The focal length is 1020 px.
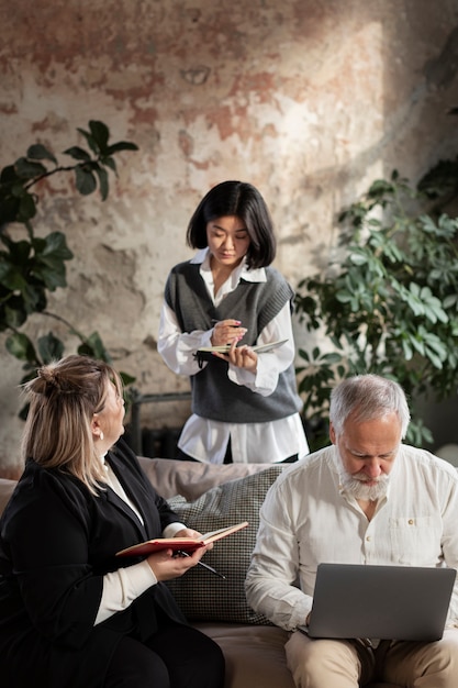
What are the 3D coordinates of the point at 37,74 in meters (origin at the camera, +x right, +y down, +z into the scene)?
(-0.88, -1.25, 4.72)

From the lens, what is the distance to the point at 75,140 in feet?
15.7

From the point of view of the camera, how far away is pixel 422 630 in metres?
2.42

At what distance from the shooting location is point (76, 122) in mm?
4785

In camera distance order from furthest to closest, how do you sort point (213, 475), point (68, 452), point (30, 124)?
point (30, 124) > point (213, 475) > point (68, 452)

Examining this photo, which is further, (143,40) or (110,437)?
(143,40)

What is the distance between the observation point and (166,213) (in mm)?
4922

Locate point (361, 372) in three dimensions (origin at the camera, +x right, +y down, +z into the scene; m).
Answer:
(0.62, 0.13, 4.75)

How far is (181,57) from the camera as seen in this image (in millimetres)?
4848

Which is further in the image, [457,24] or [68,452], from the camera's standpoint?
[457,24]

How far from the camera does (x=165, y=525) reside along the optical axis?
285cm

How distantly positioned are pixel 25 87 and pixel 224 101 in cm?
94

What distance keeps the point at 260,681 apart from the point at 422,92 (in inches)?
137

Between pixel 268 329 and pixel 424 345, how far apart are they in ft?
4.63

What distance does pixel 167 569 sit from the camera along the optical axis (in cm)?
249

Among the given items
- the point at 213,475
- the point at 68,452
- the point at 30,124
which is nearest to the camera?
the point at 68,452

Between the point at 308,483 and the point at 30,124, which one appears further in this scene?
the point at 30,124

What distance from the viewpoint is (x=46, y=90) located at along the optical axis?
4.74 meters

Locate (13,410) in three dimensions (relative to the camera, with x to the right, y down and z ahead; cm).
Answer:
(-102, 32, 484)

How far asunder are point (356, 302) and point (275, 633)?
79.8 inches

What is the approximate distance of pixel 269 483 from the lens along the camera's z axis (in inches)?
121

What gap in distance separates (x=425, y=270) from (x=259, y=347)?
1860 millimetres

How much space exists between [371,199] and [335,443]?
272 cm
